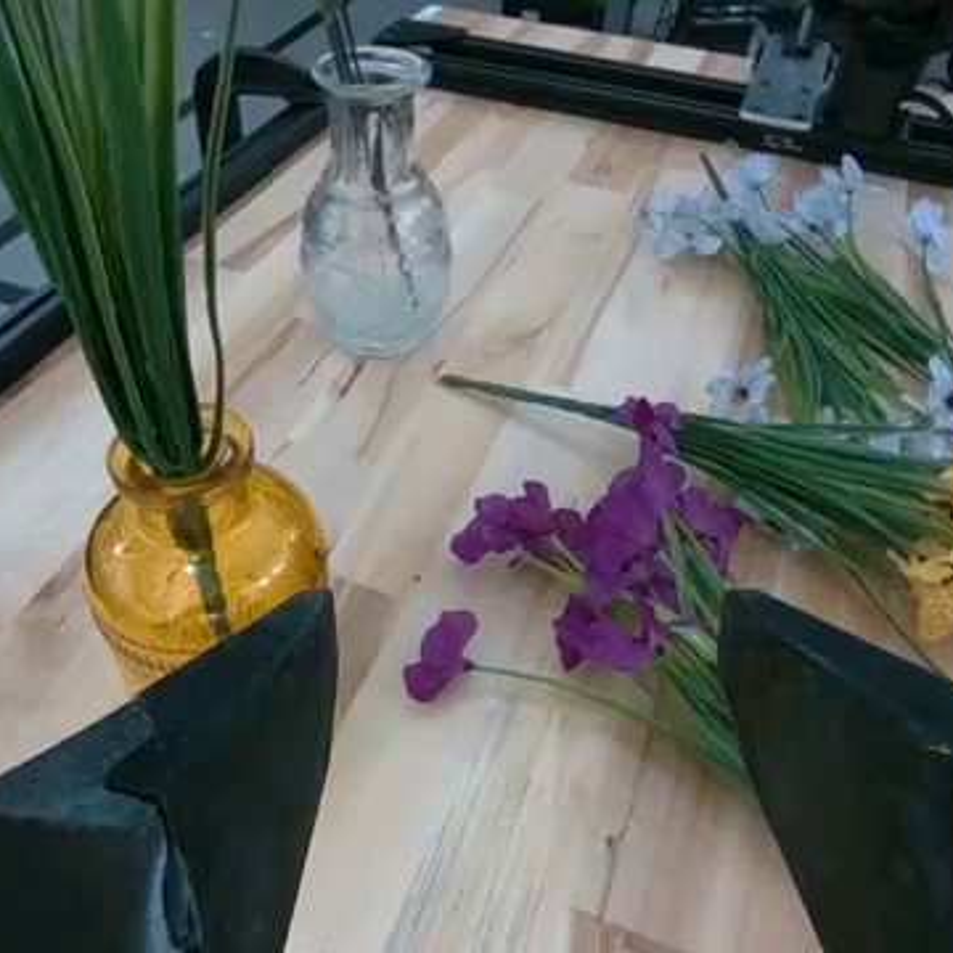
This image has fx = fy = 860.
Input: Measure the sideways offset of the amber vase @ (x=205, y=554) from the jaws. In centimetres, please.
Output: 7.0 centimetres left
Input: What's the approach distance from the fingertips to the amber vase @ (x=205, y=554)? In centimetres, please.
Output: About 9.2 centimetres
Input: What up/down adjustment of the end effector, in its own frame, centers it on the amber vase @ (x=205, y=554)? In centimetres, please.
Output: 3.1 centimetres down
